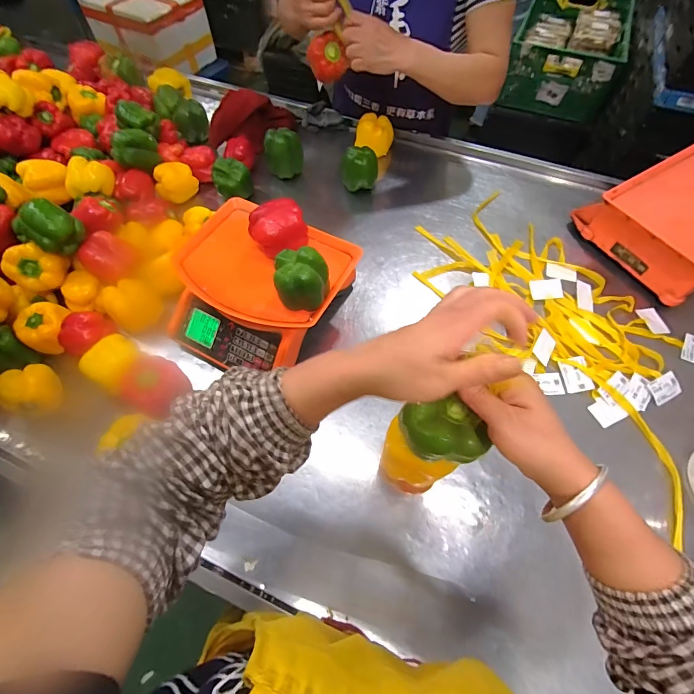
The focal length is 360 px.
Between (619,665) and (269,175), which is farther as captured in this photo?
(269,175)

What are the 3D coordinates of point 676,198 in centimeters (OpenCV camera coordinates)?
(64.1, -28.9, 70.9)

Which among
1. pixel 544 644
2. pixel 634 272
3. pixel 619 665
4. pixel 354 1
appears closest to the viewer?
pixel 619 665

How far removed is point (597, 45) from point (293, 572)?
7.395 ft

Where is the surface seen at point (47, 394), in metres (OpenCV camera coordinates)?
(-0.540, 0.086, 0.657)

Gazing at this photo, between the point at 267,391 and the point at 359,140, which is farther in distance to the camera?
the point at 359,140

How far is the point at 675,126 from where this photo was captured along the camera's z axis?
3.092 feet

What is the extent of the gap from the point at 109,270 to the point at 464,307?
709 mm

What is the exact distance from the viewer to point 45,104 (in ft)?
2.891

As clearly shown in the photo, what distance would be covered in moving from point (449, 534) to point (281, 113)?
3.461 feet

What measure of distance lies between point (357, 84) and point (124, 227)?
26.93 inches

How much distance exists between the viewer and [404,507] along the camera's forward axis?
54.7 centimetres

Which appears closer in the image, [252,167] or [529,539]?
[529,539]

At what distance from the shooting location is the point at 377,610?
1.631 ft

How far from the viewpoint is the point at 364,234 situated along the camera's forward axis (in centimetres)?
81.8

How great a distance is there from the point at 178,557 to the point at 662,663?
323mm

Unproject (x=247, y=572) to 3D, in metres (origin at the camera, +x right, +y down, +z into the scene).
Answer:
(-0.137, 0.312, 0.505)

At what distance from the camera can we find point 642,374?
644 millimetres

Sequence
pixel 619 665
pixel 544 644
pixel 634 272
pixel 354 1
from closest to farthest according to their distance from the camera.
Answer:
1. pixel 619 665
2. pixel 544 644
3. pixel 634 272
4. pixel 354 1

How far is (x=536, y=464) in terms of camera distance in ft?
0.893

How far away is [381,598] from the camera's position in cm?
50.4

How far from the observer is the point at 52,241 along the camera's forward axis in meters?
0.612

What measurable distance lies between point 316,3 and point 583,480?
0.901 metres
